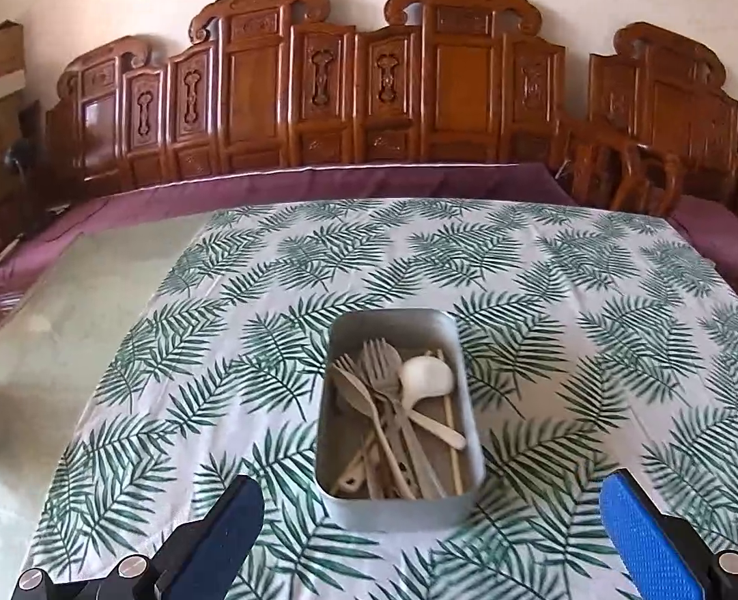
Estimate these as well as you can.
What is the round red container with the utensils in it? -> The container holding the utensils is grey and rectangular, not round and red.
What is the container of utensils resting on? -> It is resting on a table covered with a white cloth with a green leaf print.
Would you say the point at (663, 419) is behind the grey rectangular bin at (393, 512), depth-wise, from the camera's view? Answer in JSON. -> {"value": true}
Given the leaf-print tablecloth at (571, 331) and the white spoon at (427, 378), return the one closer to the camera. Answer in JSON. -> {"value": "white spoon"}
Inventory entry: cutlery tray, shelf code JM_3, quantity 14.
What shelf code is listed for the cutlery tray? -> JM_3
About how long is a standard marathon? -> About 42 kilometres
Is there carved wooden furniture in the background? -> Yes, there is carved wooden furniture along the wall.
